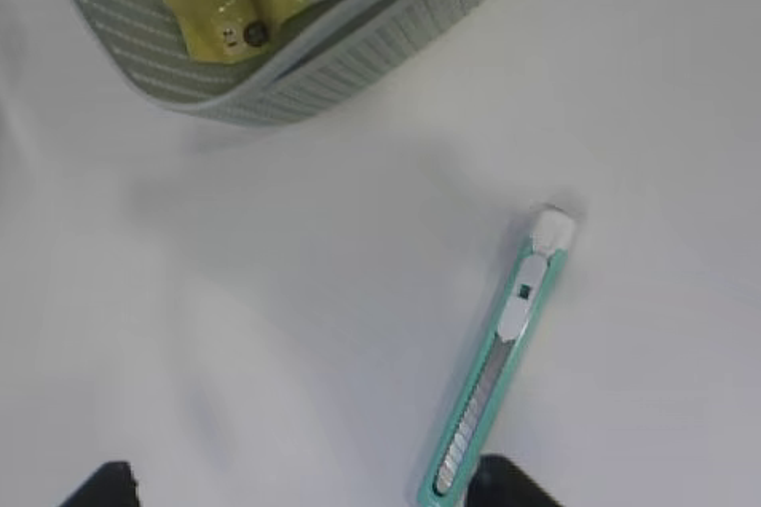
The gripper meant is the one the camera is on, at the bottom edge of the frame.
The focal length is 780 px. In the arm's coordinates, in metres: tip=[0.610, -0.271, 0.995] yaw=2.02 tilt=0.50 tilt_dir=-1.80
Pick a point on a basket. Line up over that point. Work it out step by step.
Basket: pixel (351, 40)
Spot straight below the gripper: (484, 329)
Gap right in the image ≈ -0.036 m
Gap up in the image ≈ 0.097 m
Image right, in the arm's axes = (cos(yaw), sin(yaw)) = (cos(2.02), sin(2.02)) = (-0.434, 0.901)
Image up, in the arm's axes = (-sin(yaw), cos(yaw)) = (-0.901, -0.434)
Move = gap right · image right + gap up · image up = -0.036 · (-0.434, 0.901) + 0.097 · (-0.901, -0.434) = (-0.072, -0.075) m
Target = tip + move = (0.610, -0.271) + (-0.072, -0.075) = (0.538, -0.346) m
Distance to move = √((-0.072)² + (-0.075)²) = 0.104 m
Already lined up (within 0.02 m)? 0.104 ≥ 0.02, so no
